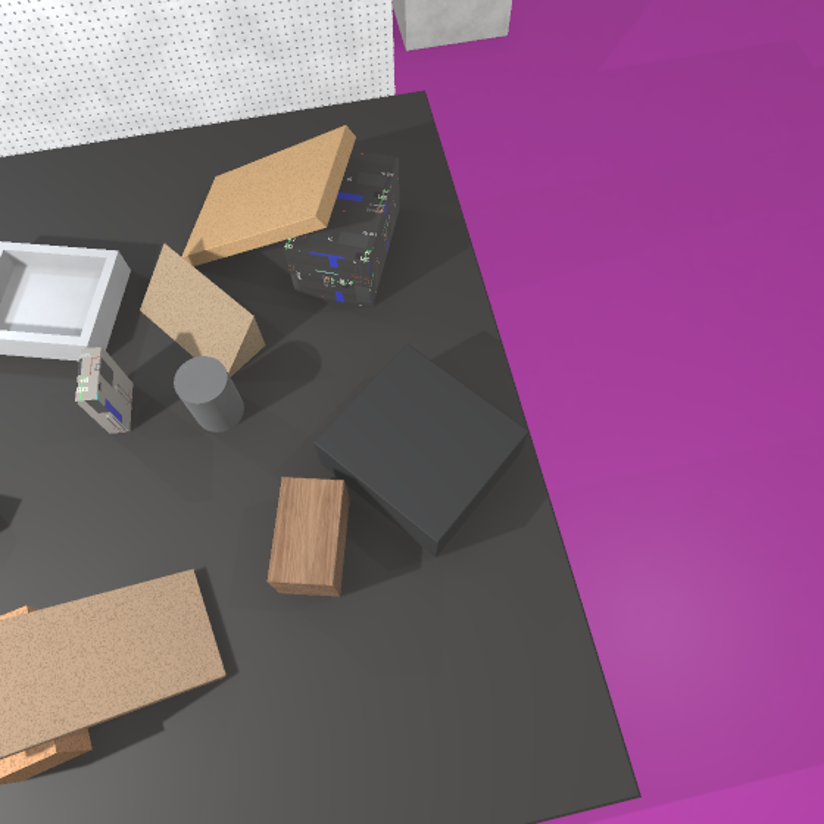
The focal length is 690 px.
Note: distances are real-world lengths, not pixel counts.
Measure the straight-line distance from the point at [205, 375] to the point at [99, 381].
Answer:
82mm.
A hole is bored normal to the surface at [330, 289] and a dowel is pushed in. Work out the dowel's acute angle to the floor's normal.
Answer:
90°.
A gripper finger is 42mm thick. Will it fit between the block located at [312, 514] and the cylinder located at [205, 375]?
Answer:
Yes.
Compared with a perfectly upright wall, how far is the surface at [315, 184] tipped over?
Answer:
57°.
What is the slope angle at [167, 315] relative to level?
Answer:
44°.
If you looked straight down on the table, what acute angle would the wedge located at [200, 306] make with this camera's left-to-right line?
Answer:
41°.
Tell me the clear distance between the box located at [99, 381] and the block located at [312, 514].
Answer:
159mm.
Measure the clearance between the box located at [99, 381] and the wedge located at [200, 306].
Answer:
54mm.
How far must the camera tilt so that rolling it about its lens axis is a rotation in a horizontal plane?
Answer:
24°.
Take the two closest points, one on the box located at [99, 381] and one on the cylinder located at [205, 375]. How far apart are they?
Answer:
57mm.
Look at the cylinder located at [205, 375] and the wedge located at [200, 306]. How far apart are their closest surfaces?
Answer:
5mm.
